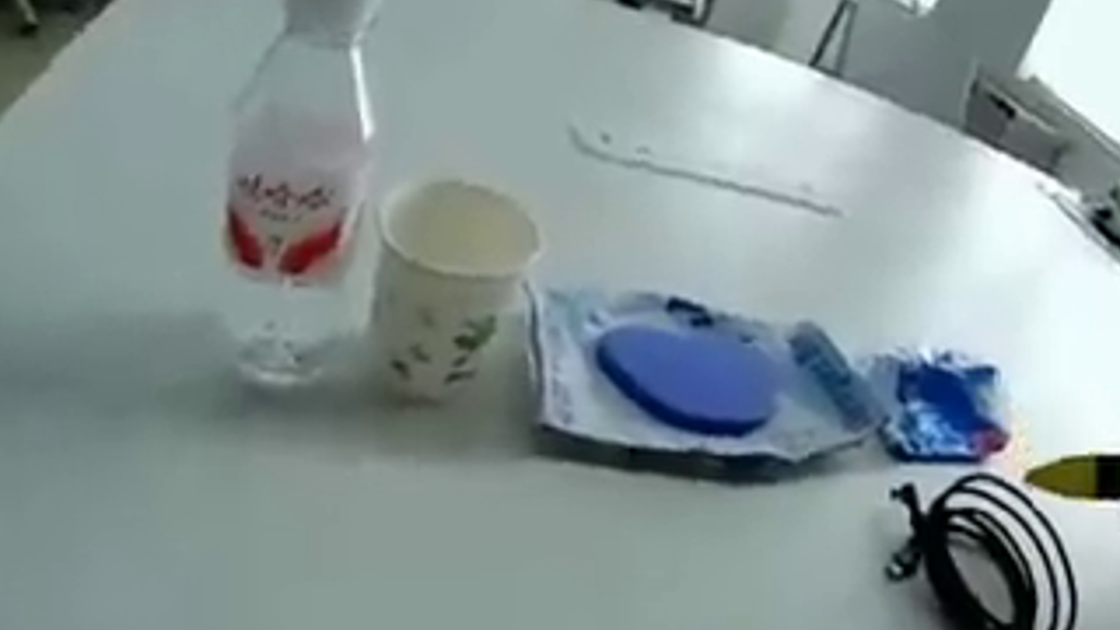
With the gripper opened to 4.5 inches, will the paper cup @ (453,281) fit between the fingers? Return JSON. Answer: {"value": true}
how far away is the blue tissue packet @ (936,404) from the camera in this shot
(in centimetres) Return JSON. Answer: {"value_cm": 45.9}
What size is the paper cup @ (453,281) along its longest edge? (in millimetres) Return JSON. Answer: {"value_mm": 95}
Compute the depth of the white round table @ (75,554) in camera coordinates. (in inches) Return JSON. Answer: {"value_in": 8.4}
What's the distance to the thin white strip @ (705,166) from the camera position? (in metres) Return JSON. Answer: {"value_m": 0.661}
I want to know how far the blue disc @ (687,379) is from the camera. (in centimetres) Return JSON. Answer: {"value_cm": 37.8}
